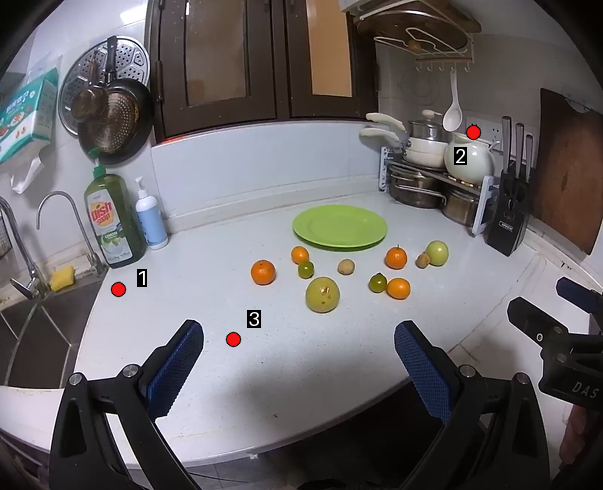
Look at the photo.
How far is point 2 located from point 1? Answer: 42.5 inches
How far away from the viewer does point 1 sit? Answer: 14.9 inches
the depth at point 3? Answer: 11.3 inches
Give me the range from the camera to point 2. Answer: 20.4 inches
